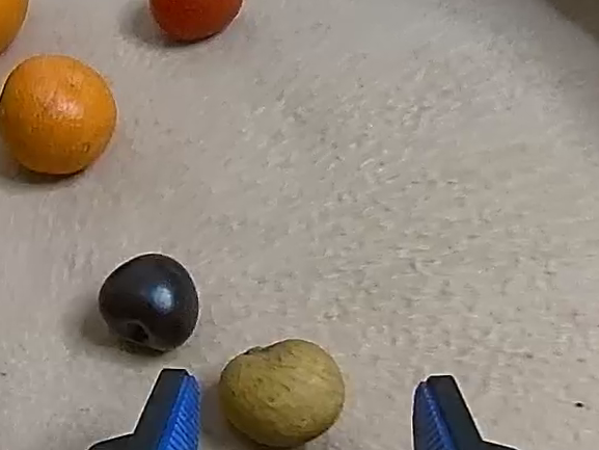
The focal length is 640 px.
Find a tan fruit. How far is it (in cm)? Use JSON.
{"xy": [280, 395], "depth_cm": 13.1}
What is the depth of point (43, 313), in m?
0.16
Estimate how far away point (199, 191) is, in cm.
18.2
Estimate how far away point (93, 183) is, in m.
0.18
